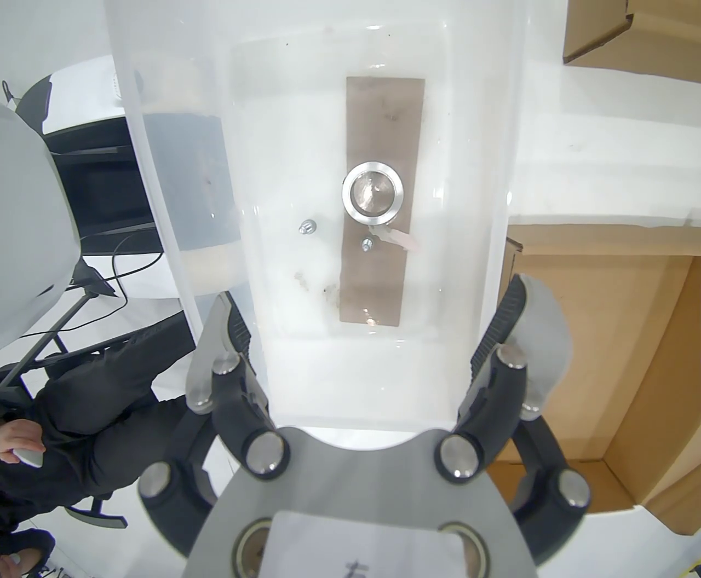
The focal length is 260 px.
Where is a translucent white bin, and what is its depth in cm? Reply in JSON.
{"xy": [234, 93], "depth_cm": 19.9}
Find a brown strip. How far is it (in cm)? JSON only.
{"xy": [383, 109], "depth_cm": 20.0}
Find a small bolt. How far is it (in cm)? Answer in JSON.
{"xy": [308, 227], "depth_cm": 23.4}
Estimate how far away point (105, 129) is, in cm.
53.6
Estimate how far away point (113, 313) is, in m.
1.096
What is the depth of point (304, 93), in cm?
19.8
